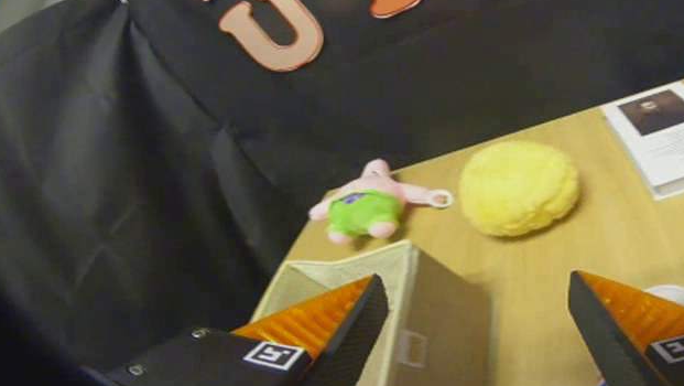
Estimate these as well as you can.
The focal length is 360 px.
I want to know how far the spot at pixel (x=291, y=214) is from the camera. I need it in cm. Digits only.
130.4
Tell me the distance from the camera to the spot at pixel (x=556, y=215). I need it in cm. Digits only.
36.8
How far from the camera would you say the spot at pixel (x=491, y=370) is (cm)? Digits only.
29.8
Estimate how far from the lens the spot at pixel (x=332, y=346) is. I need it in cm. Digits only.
10.3
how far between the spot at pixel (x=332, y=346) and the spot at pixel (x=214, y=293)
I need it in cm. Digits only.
118.0
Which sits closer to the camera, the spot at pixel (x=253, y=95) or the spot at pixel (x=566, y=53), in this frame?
spot at pixel (x=566, y=53)
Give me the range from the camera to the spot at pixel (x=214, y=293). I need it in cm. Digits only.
114.0
